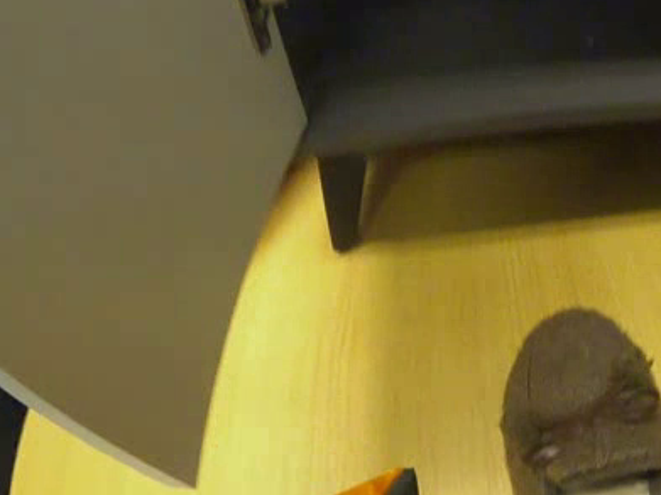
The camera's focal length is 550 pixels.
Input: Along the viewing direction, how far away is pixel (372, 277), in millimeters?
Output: 397 mm.
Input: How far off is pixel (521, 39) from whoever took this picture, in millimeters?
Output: 363 mm.
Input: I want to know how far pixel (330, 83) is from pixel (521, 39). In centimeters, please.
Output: 14.7 cm.
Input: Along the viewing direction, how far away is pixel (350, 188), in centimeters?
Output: 40.1 cm.
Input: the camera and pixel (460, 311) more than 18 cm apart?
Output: Yes.
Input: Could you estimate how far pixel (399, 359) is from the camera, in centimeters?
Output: 34.2 cm.
